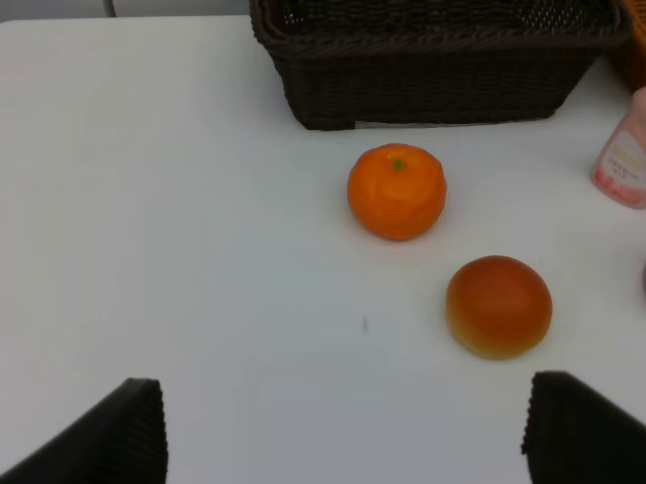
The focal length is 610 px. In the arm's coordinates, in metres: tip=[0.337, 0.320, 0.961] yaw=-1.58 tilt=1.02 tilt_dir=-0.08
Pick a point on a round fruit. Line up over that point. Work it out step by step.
Round fruit: at (500, 306)
Spot straight below the gripper: below the image
Gap right in the image ≈ 0.116 m
Gap up in the image ≈ 0.128 m
Image right, in the arm's axes = (cos(yaw), sin(yaw)) = (cos(-1.58), sin(-1.58)) = (-0.009, -1.000)
Image up, in the arm's axes = (-sin(yaw), cos(yaw)) = (1.000, -0.009)
Move = gap right × image right + gap up × image up = 0.116 × (-0.009, -1.000) + 0.128 × (1.000, -0.009) = (0.127, -0.117) m
Goal = tip + move = (0.337, 0.320) + (0.127, -0.117) = (0.464, 0.203) m
Distance to move = √(0.127² + (-0.117)²) = 0.173 m
Lined up before moving (within 0.02 m)? 0.173 ≥ 0.02, so no
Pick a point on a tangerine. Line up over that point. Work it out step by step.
Tangerine: at (396, 191)
Spot straight below the gripper: below the image
Gap right in the image ≈ 0.064 m
Gap up in the image ≈ 0.220 m
Image right, in the arm's axes = (cos(yaw), sin(yaw)) = (cos(-1.58), sin(-1.58)) = (-0.009, -1.000)
Image up, in the arm's axes = (-sin(yaw), cos(yaw)) = (1.000, -0.009)
Move = gap right × image right + gap up × image up = 0.064 × (-0.009, -1.000) + 0.220 × (1.000, -0.009) = (0.219, -0.066) m
Goal = tip + move = (0.337, 0.320) + (0.219, -0.066) = (0.556, 0.254) m
Distance to move = √(0.219² + (-0.066)²) = 0.229 m
Lined up before moving (within 0.02 m)? 0.229 ≥ 0.02, so no
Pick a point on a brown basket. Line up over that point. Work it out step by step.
Brown basket: at (434, 61)
Spot straight below the gripper: below the image
Gap right in the image ≈ 0.093 m
Gap up in the image ≈ 0.316 m
Image right, in the arm's axes = (cos(yaw), sin(yaw)) = (cos(-1.58), sin(-1.58)) = (-0.009, -1.000)
Image up, in the arm's axes = (-sin(yaw), cos(yaw)) = (1.000, -0.009)
Move = gap right × image right + gap up × image up = 0.093 × (-0.009, -1.000) + 0.316 × (1.000, -0.009) = (0.315, -0.096) m
Goal = tip + move = (0.337, 0.320) + (0.315, -0.096) = (0.652, 0.224) m
Distance to move = √(0.315² + (-0.096)²) = 0.329 m
Lined up before moving (within 0.02 m)? 0.329 ≥ 0.02, so no
